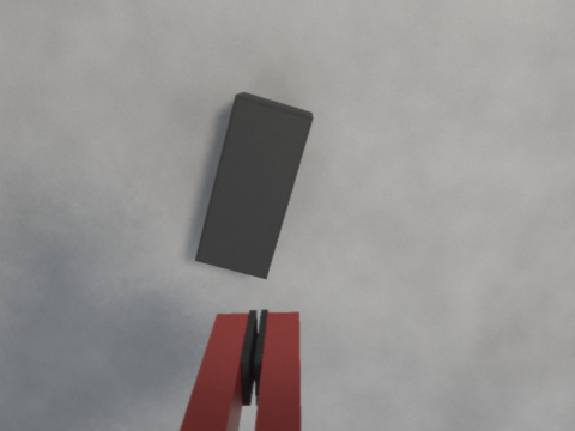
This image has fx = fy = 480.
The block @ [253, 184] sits 0.216 m from the camera.
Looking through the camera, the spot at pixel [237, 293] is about 0.269 m away.
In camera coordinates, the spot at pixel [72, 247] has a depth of 0.264 m.
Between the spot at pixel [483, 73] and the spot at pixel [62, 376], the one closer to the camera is the spot at pixel [483, 73].
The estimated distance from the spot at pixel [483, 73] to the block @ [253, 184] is 0.125 m.
